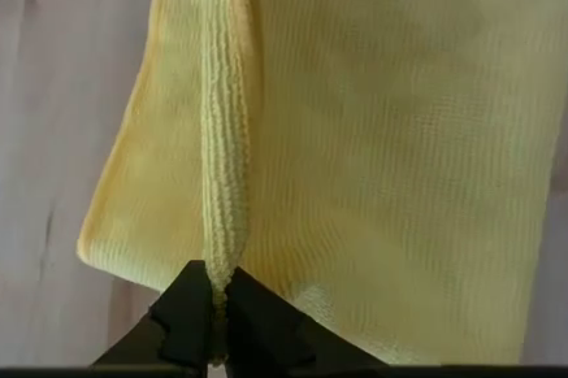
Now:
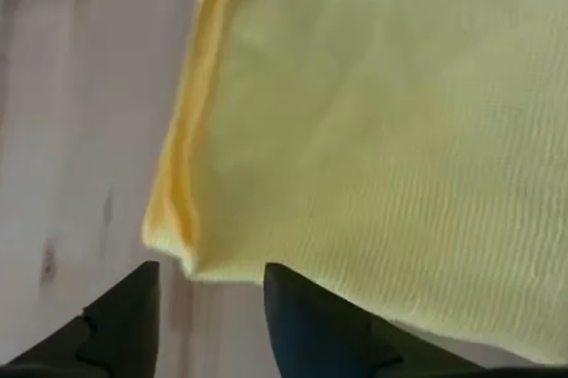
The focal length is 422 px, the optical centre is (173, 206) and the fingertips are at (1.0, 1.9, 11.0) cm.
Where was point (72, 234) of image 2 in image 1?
[11, 254]
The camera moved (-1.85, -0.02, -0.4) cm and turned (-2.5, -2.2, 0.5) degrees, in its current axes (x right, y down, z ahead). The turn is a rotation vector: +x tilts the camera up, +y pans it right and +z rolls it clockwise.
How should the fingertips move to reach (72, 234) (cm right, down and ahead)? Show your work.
Match in image 1: (11, 254)
Lens distortion: small
With the camera's turn undone = (11, 254) rotated by (2.5, 2.2, -0.5) degrees = (30, 236)
Shift in x = 30 - 72 = -42 px
Pixels from centre = 30 - 173 = -143 px
Depth = (focal length × move right - pixels from centre × move ahead) / shift = (422 × (-1.85) - (-143) × (-0.4)) / (-42) = (-780.7 - 57.2) / (-42) = -837.9 / (-42) = 19.9 cm
Right of the camera = (x - centre x) × depth / focal length = (72 - 173) × 19.9 / 422 = -4.8 cm
Down from the camera = (y - centre y) × depth / focal length = (234 - 206) × 19.9 / 422 = 1.3 cm
From the fingertips = (right, down, depth) - fingertips = (-4.8, 1.3, 19.9) - (1.0, 1.9, 11.0) = (-5.8, -0.6, 8.9) cm
Between the fingers? no
